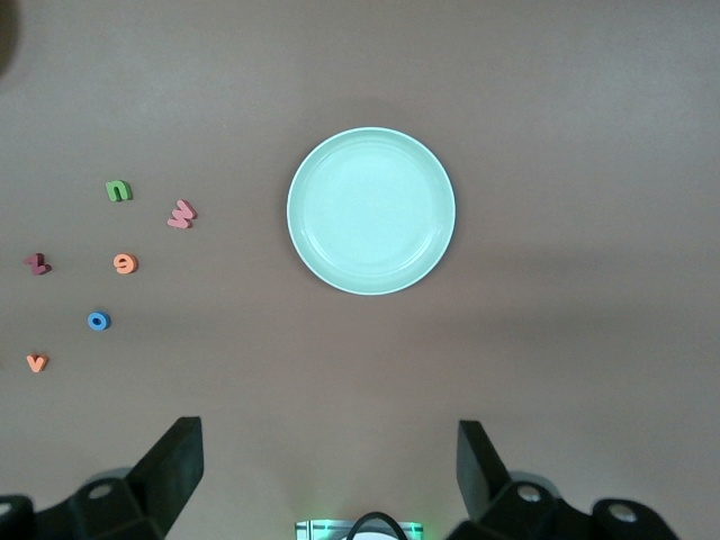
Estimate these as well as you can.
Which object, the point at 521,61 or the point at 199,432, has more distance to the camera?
point at 521,61
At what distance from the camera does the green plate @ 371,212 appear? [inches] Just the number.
21.1
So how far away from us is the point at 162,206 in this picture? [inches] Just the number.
21.3
